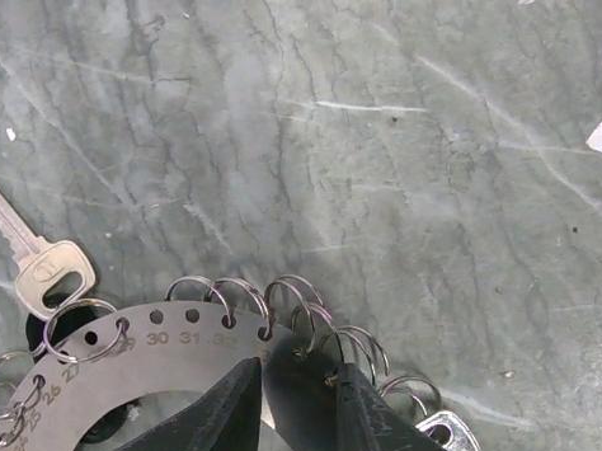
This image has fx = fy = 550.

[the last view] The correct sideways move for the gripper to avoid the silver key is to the left.
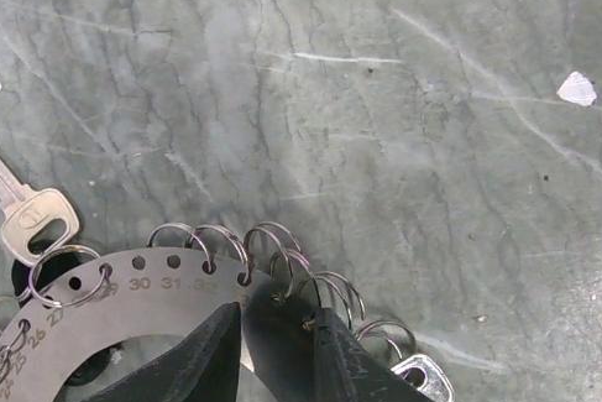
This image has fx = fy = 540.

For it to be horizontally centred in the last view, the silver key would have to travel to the left.
